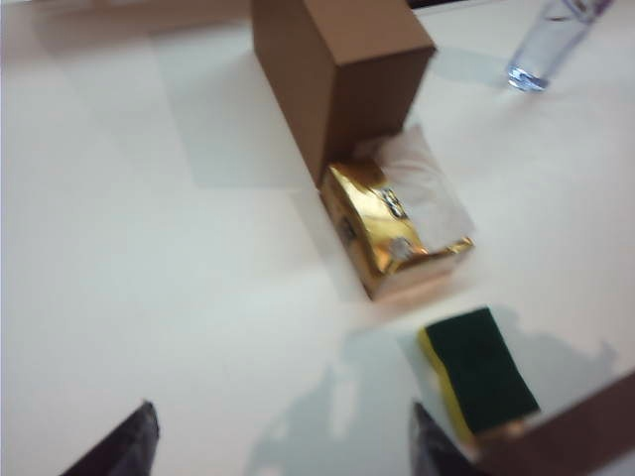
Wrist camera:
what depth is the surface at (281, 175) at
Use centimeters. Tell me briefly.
The camera is separated from the surface at (281, 175) by 50.6 cm.
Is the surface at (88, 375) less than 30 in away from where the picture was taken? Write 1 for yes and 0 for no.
1
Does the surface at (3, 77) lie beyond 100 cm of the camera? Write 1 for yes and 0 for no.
0
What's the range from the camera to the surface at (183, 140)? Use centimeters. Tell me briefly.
The surface at (183, 140) is at a depth of 51.0 cm.
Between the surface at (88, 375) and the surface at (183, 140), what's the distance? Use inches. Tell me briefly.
Measured point to point, the surface at (88, 375) and the surface at (183, 140) are 10.4 in apart.
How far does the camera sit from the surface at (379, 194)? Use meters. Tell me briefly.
The surface at (379, 194) appears at a camera distance of 0.432 m.
